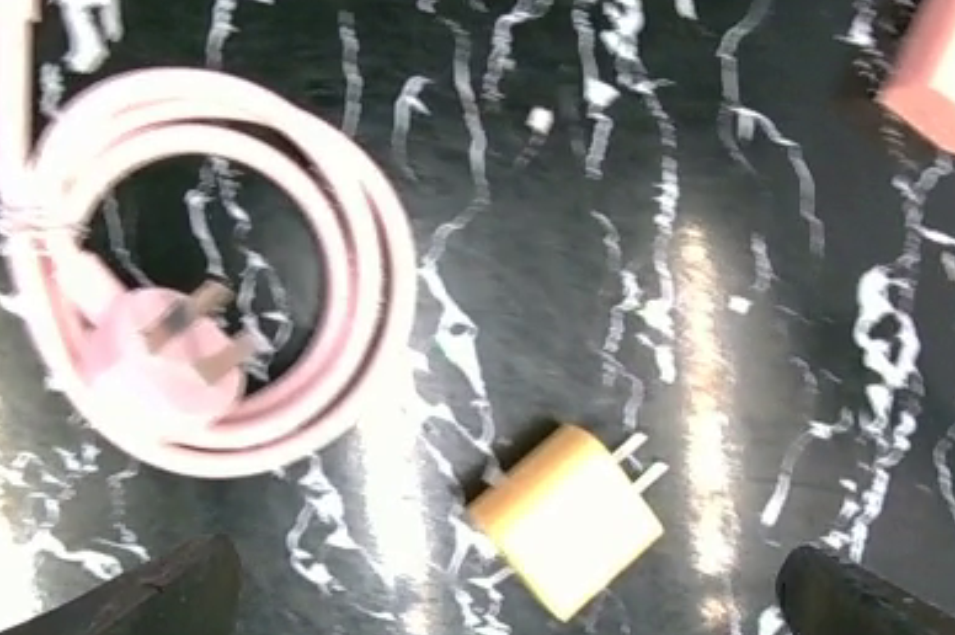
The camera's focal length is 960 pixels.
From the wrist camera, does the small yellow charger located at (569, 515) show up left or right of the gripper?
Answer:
right
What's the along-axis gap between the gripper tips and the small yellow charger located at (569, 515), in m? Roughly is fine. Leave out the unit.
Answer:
0.08
